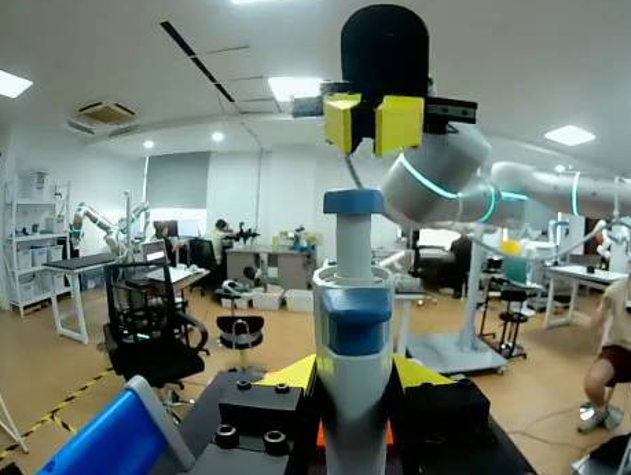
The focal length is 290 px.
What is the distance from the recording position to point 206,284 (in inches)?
176.36

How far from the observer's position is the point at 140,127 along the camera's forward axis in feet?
11.956

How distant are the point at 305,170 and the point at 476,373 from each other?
4311mm

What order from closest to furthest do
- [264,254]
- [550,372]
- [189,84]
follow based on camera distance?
[550,372], [189,84], [264,254]

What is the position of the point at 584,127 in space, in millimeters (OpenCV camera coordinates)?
(3412, -1508, 2354)

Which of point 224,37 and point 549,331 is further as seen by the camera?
point 549,331

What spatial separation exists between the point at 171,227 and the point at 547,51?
620.7 cm

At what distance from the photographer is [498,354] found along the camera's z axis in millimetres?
2073

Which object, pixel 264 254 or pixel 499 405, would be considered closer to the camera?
pixel 499 405

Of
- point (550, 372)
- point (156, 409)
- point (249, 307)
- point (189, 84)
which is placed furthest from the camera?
point (249, 307)

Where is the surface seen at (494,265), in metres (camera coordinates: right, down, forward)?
(2.521, 0.381, 3.575)

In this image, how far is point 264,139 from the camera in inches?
187.31

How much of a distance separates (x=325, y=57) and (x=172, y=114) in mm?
2436

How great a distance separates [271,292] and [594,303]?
535.2 centimetres

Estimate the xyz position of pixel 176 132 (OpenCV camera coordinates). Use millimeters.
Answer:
(-2199, -1619, 3986)

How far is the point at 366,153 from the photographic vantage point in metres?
5.229

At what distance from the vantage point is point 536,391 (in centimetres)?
149.4

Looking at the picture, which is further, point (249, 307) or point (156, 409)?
point (249, 307)

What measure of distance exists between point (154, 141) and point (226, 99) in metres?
2.055

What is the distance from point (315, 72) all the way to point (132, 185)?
4.897 metres

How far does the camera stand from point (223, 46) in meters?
1.984

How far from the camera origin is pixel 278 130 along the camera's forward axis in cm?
417.1

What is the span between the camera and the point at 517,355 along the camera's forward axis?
2089mm
